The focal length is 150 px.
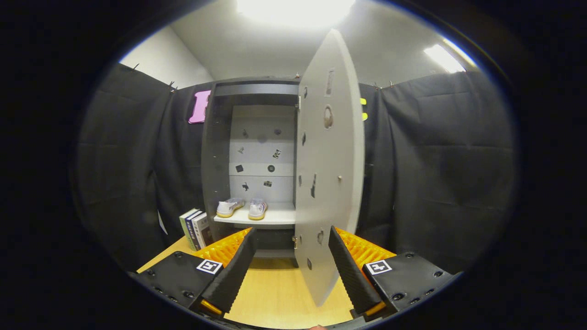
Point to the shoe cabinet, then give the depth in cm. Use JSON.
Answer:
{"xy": [215, 138], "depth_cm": 54.5}

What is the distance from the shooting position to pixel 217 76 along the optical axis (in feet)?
5.884

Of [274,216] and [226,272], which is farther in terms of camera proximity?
[274,216]

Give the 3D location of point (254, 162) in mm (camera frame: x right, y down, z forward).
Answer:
(-230, -54, 780)

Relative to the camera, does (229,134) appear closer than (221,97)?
No

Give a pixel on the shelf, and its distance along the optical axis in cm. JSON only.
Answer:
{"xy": [257, 220], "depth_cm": 54.3}

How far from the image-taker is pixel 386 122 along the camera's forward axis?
0.987m

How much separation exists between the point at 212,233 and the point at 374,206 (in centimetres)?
106.2

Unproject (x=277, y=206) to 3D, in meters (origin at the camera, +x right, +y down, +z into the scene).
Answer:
(-0.100, 0.204, 0.727)

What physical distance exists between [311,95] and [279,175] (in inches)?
21.16

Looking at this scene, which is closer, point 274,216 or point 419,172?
point 274,216

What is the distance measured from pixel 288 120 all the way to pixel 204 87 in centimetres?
82.7

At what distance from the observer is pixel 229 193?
73.6 centimetres

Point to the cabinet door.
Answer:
(328,174)

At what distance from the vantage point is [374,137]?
3.376ft

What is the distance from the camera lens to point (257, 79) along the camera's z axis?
46.9cm

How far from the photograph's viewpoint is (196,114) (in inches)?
33.78

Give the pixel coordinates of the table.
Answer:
[275,293]

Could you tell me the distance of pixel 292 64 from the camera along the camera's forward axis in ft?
5.547

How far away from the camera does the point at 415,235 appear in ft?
2.476

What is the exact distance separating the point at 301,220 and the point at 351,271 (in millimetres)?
379
